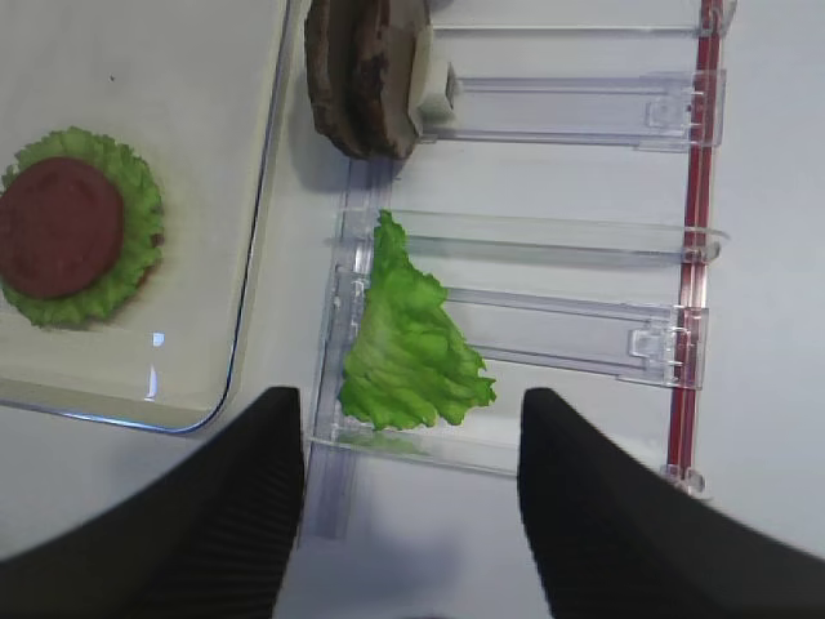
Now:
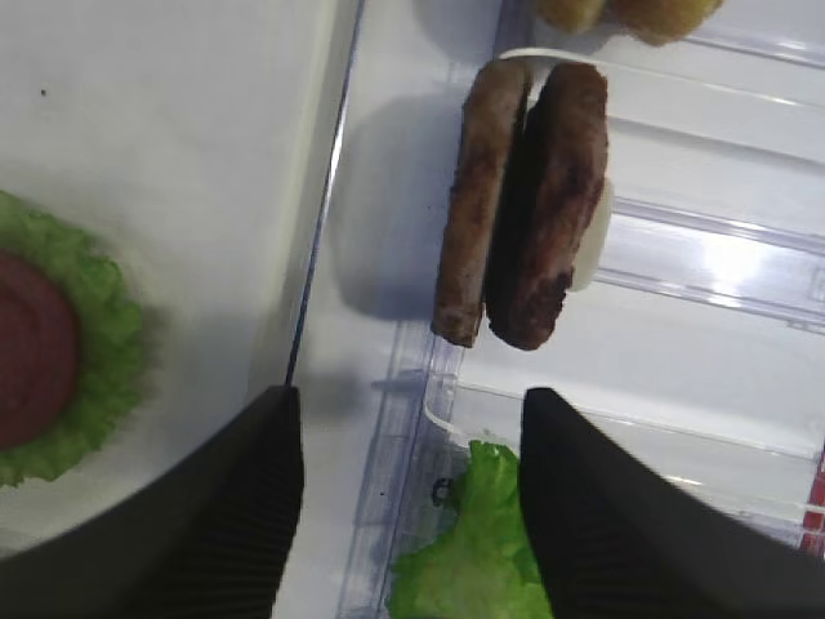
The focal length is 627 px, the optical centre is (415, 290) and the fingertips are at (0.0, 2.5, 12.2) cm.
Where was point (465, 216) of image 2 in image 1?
[312, 30]
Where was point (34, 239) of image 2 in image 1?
[98, 154]
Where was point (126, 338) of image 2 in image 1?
[151, 209]
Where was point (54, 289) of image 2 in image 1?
[108, 184]
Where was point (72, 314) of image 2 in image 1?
[118, 196]
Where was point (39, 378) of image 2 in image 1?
[96, 240]
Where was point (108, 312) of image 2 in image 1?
[140, 194]
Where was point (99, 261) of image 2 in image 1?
[134, 159]
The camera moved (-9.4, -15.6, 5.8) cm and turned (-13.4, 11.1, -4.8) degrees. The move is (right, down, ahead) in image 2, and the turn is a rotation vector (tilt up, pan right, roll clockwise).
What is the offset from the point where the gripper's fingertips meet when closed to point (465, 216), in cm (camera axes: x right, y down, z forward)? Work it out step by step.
In image 1: (312, 30)
Lens distortion: small
With the camera's turn undone = (312, 30) rotated by (13.4, -11.1, 4.8) degrees = (190, -201)
Shift in y = -201 - 216 = -417 px
Pixels from centre = -201 - 290 = -491 px
Depth = (focal length * move down - pixels from centre * move ahead) / shift = (627 * (-15.6) - (-491) * 5.8) / (-417) = (-9781.2 - (-2847.8)) / (-417) = -6933.4 / (-417) = 16.6 cm
Right of the camera = (x - centre x) * depth / focal length = (465 - 415) * 16.6 / 627 = 1.3 cm
Down from the camera = (y - centre y) * depth / focal length = (216 - 290) * 16.6 / 627 = -2.0 cm
Offset = (right, down, depth) - fingertips = (1.3, -2.0, 16.6) - (0.0, 2.5, 12.2) = (1.3, -4.5, 4.4) cm
Between the fingers? no
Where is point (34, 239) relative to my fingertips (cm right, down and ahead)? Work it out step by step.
In image 1: (98, 154)
Lens distortion: small
With the camera's turn undone = (98, 154) rotated by (13.4, -11.1, 4.8) degrees = (-93, -83)
Shift in y = -83 - 239 = -322 px
Pixels from centre = -83 - 290 = -373 px
Depth = (focal length * move down - pixels from centre * move ahead) / shift = (627 * (-15.6) - (-373) * 5.8) / (-322) = (-9781.2 - (-2163.4)) / (-322) = -7617.8 / (-322) = 23.7 cm
Right of the camera ~ -14.2 cm
Down from the camera ~ -1.9 cm
Offset = (right, down, depth) - fingertips = (-14.2, -1.9, 23.7) - (0.0, 2.5, 12.2) = (-14.2, -4.4, 11.5) cm
Between the fingers? no
